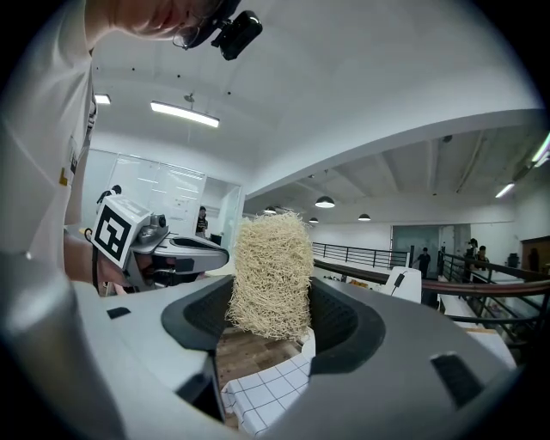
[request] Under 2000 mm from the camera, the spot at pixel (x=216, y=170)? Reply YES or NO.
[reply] NO.
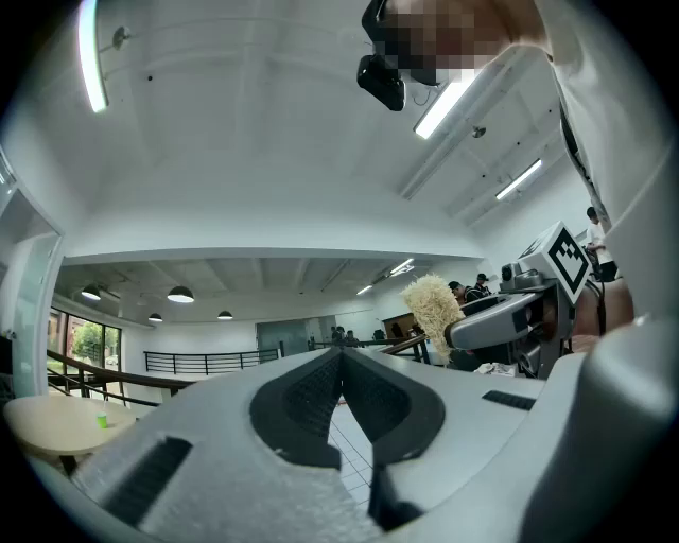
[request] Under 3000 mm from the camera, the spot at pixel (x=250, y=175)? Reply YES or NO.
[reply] YES.
